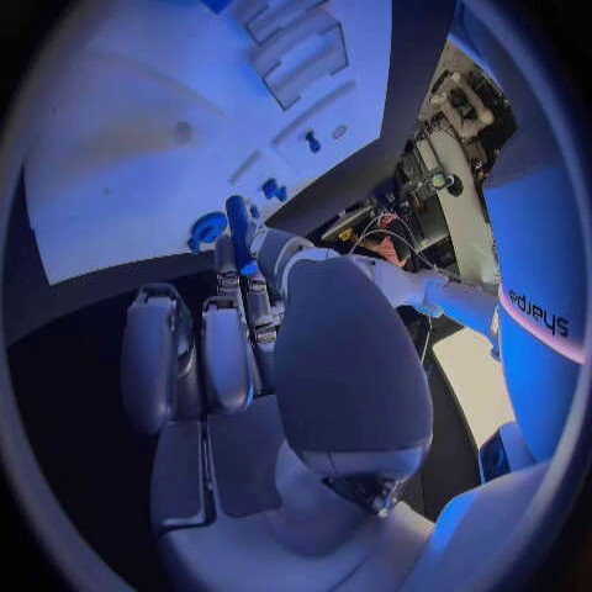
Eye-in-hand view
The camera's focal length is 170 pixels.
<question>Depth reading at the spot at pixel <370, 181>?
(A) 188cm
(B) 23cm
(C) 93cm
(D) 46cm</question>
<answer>(D)</answer>
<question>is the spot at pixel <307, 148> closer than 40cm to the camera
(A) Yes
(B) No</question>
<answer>(A)</answer>
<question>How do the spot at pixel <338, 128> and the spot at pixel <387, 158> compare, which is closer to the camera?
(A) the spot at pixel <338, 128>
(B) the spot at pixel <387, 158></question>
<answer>(A)</answer>
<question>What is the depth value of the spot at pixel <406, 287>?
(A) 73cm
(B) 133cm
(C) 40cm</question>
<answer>(C)</answer>
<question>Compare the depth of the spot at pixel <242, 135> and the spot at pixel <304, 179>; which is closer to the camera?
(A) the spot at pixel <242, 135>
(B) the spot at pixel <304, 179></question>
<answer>(A)</answer>
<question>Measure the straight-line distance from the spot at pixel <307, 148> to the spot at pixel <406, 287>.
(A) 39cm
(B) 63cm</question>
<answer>(A)</answer>
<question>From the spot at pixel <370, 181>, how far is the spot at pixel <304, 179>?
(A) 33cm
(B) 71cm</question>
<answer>(A)</answer>
